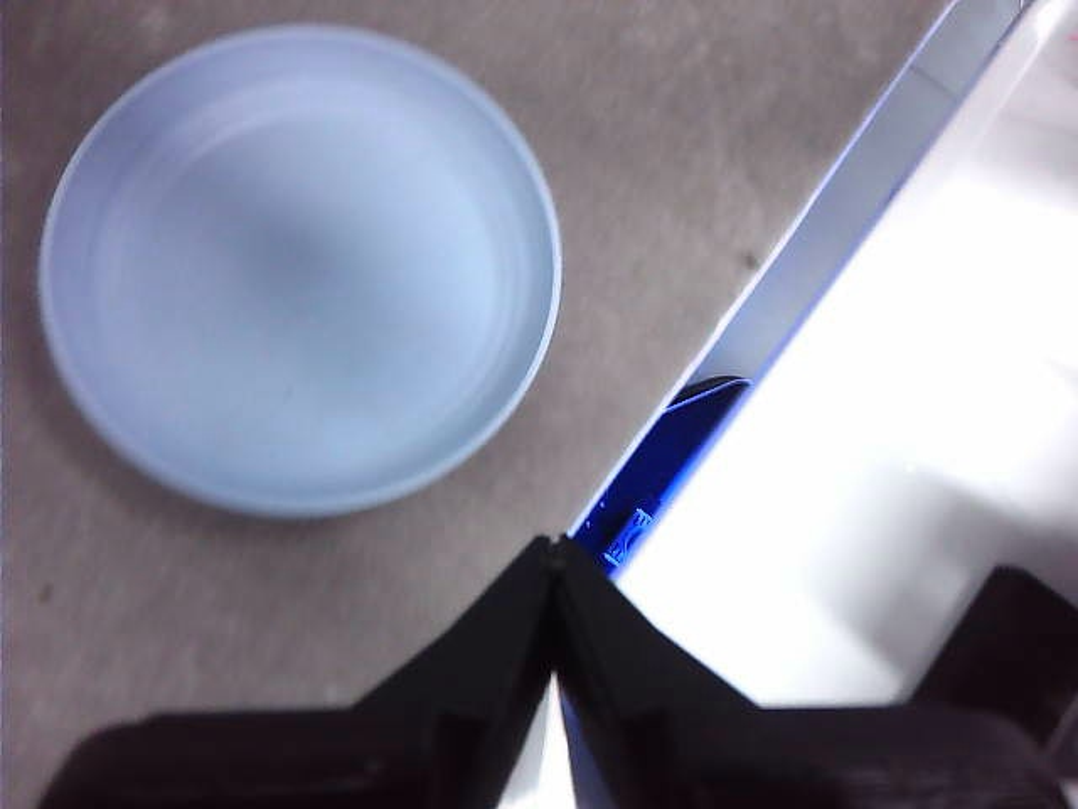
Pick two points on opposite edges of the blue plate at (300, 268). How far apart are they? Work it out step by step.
True size ≈ 20.2 cm
Edges: (39, 271), (560, 271)
Size in the image = 560 − 39 = 521 px
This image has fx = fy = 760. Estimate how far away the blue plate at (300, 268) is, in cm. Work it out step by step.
Depth = focal length × true size / size in the image = 760 × 20.2 / 521 = 29.5 cm
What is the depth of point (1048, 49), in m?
0.365
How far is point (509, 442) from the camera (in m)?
0.323
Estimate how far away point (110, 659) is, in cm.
30.0
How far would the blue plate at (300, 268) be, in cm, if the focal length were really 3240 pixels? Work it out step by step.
Depth = focal length × true size / size in the image = 3240 × 20.2 / 521 = 125.6 cm
